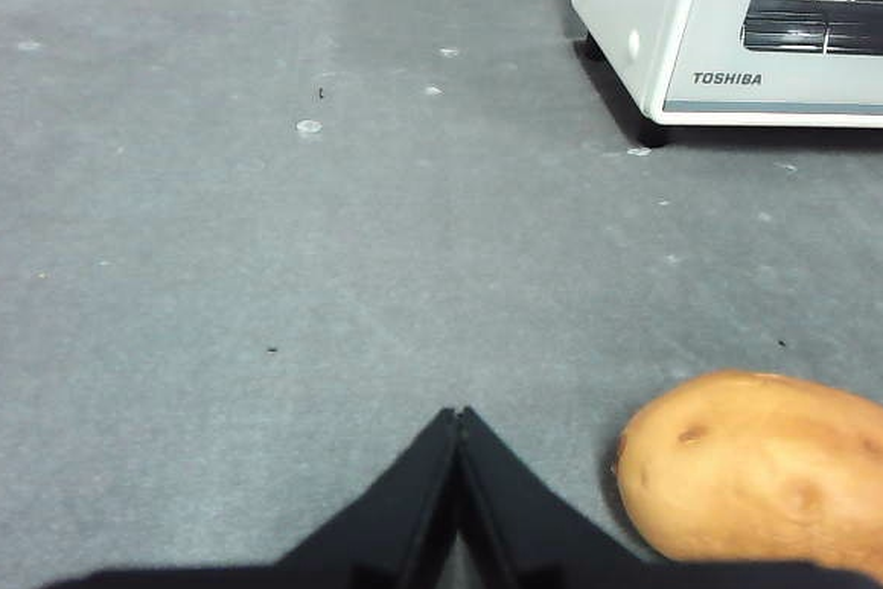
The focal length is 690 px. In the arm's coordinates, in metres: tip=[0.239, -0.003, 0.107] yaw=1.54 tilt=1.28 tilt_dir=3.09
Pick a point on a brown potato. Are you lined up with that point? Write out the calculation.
Brown potato: pixel (743, 464)
Spot straight below the gripper: below the picture
Offset right in the picture: about 0.080 m
Offset up in the picture: about 0.041 m
Picture right, in the arm's axes = (cos(yaw), sin(yaw)) = (cos(1.54), sin(1.54)) = (0.031, 1.000)
Picture up, in the arm's axes = (-sin(yaw), cos(yaw)) = (-1.000, 0.031)
Move = offset right * picture right + offset up * picture up = 0.080 * (0.031, 1.000) + 0.041 * (-1.000, 0.031) = (-0.039, 0.081) m
New position = tip + move = (0.239, -0.003) + (-0.039, 0.081) = (0.200, 0.078) m
Length of the move = sqrt((-0.039)^2 + 0.081^2) = 0.090 m
Lined up (within 0.02 m)? 0.090 >= 0.02, so no
